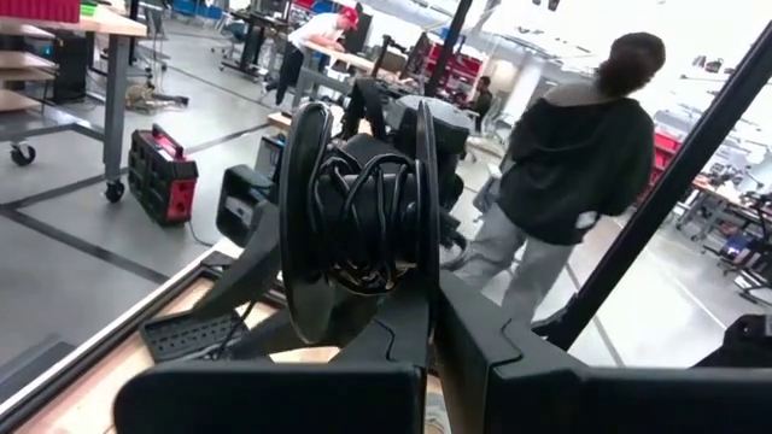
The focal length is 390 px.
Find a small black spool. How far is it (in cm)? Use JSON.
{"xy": [360, 205], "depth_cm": 11.6}
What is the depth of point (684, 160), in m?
0.601
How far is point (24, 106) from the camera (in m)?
1.907
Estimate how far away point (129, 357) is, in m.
0.622
